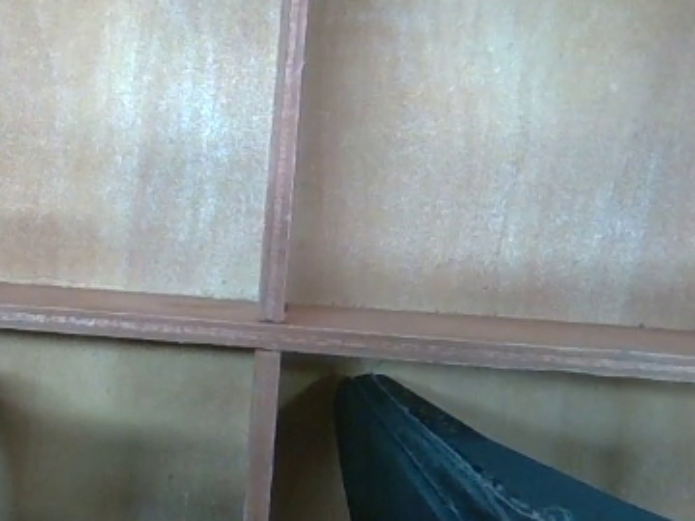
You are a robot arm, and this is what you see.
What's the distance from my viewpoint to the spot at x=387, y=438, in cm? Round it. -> Approx. 12 cm.
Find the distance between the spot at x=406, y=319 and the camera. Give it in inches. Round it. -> Approx. 6 in.
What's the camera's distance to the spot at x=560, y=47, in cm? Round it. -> Approx. 16 cm.
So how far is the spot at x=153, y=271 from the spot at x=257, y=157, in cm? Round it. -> Approx. 3 cm.
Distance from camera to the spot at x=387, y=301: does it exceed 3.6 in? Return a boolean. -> True
